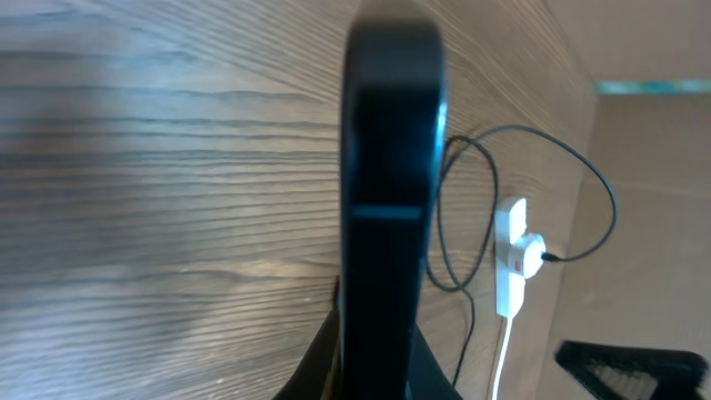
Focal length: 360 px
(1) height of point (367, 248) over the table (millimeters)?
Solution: 181
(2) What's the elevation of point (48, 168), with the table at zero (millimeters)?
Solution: 0
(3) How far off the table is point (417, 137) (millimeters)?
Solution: 187
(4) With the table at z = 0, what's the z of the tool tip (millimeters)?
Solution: 152
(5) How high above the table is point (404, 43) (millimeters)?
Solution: 184
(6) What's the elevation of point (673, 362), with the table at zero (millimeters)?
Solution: 219
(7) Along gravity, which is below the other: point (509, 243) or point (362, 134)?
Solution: point (509, 243)
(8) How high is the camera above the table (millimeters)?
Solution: 212
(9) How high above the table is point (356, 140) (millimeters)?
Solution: 182
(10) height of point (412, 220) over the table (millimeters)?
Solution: 186
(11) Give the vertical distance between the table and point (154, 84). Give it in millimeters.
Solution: 0
